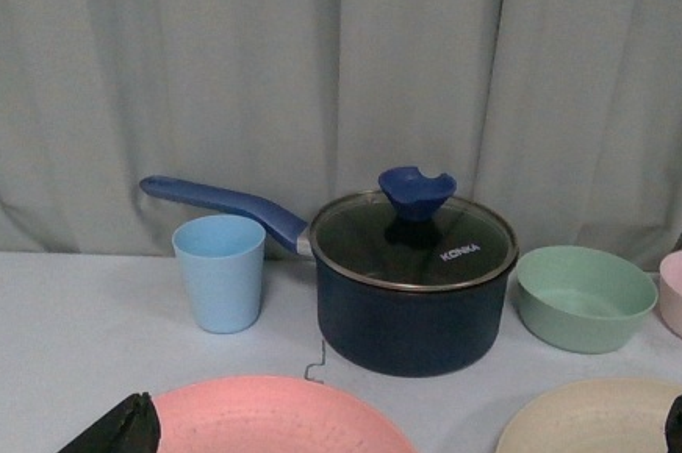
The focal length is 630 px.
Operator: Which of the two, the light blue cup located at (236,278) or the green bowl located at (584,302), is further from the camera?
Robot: green bowl
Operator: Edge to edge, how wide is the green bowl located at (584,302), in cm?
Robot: 11.5
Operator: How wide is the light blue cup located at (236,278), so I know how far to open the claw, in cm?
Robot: 6.5
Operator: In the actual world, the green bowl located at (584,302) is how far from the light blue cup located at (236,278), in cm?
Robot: 32.5
